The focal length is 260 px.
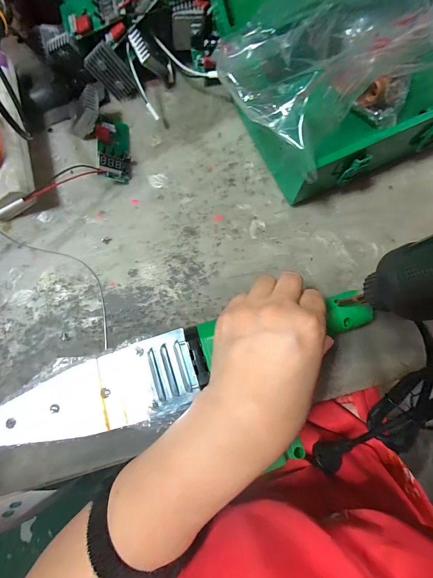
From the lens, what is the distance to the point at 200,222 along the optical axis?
0.910 ft

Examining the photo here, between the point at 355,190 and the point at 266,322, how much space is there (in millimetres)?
206

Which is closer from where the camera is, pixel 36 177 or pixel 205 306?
pixel 205 306

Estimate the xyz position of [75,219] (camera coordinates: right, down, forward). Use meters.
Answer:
(-0.155, -0.076, 0.284)

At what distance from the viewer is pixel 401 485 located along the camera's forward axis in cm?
34.5

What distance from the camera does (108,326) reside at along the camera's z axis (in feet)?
0.84

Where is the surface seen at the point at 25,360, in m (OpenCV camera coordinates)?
(-0.188, 0.071, 0.256)

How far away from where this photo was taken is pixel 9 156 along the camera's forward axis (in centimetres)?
25.7

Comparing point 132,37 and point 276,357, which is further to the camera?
point 132,37

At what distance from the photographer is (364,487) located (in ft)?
0.95

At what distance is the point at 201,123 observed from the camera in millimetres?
304

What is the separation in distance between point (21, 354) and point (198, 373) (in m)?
0.19

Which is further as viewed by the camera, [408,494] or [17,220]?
[408,494]

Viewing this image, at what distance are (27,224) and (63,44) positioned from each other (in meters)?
0.19

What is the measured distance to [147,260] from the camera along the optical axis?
272 mm

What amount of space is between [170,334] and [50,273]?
0.517ft

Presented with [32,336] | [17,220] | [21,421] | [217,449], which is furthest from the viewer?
[17,220]

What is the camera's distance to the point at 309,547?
17.7 cm

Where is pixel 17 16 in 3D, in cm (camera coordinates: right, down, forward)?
(-23.4, -32.1, 30.5)

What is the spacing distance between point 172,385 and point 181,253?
0.13 m

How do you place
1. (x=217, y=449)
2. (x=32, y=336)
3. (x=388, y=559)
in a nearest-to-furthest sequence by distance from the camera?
(x=217, y=449) < (x=388, y=559) < (x=32, y=336)

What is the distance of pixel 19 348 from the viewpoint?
0.844 feet

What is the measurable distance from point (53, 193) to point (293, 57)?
0.27 metres
